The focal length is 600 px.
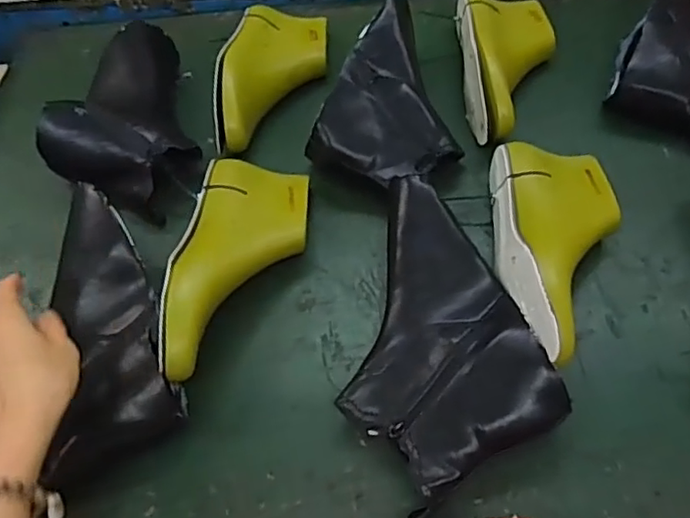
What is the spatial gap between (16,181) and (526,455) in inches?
25.38

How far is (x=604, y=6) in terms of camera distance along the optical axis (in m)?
0.817

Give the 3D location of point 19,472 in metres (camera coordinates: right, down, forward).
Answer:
(-0.199, 0.130, 0.384)

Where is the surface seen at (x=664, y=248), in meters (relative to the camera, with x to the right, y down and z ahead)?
(0.321, -0.011, 0.591)

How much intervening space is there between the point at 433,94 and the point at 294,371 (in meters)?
0.399

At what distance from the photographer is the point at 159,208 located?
2.226ft

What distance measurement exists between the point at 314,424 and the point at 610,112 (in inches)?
19.57

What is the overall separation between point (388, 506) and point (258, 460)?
0.382 ft

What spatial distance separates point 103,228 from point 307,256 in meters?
0.203

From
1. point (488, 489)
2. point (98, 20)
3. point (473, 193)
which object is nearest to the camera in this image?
point (488, 489)

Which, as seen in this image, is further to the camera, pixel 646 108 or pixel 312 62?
pixel 312 62

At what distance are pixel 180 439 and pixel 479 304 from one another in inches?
11.15

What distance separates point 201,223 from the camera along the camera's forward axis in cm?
58.7

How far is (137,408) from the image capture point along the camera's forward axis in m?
0.516

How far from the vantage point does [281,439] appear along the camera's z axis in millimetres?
529

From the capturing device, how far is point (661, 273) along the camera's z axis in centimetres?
57.6

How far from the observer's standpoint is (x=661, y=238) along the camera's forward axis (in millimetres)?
600

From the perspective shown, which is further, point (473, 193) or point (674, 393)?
point (473, 193)

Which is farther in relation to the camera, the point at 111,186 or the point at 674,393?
the point at 111,186

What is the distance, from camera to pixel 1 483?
14.70 inches

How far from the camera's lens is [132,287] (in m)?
0.575

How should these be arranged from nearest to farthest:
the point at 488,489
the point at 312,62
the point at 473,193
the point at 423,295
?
the point at 488,489
the point at 423,295
the point at 473,193
the point at 312,62

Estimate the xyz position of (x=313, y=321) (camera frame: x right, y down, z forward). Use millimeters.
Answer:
(-30, 60, 589)
